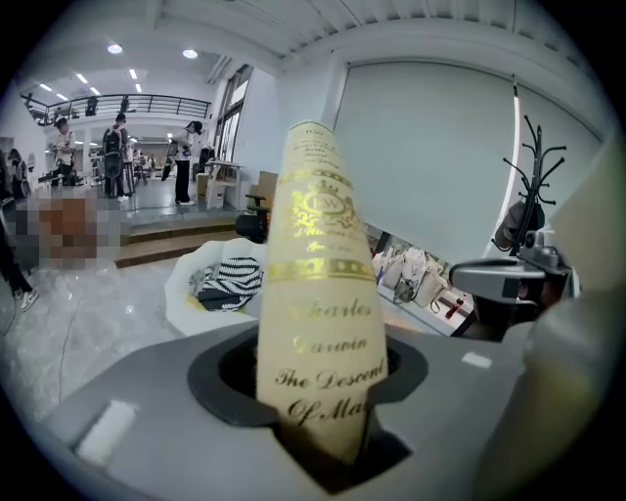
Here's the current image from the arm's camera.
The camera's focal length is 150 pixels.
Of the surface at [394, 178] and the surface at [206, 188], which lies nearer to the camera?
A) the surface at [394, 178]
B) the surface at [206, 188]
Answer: A) the surface at [394, 178]
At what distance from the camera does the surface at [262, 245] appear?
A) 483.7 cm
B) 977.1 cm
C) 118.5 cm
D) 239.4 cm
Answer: C) 118.5 cm
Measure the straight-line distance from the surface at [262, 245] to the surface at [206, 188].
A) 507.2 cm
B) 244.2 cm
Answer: B) 244.2 cm
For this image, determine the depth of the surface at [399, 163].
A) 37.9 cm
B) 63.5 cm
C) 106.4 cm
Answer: C) 106.4 cm
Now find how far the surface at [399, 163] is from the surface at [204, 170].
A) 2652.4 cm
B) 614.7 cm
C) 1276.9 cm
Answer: B) 614.7 cm
